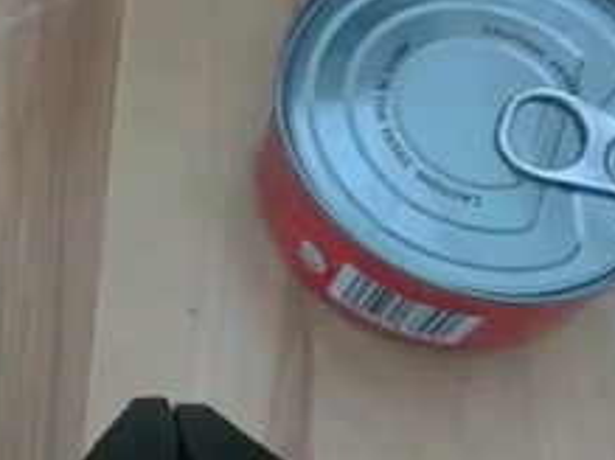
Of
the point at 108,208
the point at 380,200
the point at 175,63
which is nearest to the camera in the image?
the point at 380,200

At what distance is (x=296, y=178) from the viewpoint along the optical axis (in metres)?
0.18

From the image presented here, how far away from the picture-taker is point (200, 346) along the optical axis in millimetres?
195

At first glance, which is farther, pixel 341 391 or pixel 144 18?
pixel 144 18

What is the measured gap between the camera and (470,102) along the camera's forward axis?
0.653ft

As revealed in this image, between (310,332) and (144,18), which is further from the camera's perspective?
(144,18)

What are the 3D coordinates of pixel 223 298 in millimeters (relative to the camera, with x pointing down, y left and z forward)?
(15, 19, 201)

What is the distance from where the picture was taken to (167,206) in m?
0.21

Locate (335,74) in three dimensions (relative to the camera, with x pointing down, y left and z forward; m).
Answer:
(-0.032, -0.005, 0.194)

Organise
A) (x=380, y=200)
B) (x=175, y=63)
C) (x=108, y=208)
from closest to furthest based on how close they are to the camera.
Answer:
(x=380, y=200) < (x=108, y=208) < (x=175, y=63)

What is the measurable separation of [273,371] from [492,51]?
8.1cm

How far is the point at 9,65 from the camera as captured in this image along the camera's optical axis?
215 mm

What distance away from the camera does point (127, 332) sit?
19.3cm

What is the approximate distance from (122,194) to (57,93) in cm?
3.1

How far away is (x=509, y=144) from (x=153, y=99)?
0.264 feet

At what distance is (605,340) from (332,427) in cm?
6.4

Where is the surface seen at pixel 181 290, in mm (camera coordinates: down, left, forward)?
(13, 28, 199)

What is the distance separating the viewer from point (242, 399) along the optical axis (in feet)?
0.63

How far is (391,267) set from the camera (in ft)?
0.59

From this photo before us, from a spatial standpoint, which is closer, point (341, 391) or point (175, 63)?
point (341, 391)

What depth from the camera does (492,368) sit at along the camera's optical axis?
207 millimetres

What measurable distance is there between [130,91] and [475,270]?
0.301 ft

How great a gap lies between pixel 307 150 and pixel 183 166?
3.9cm
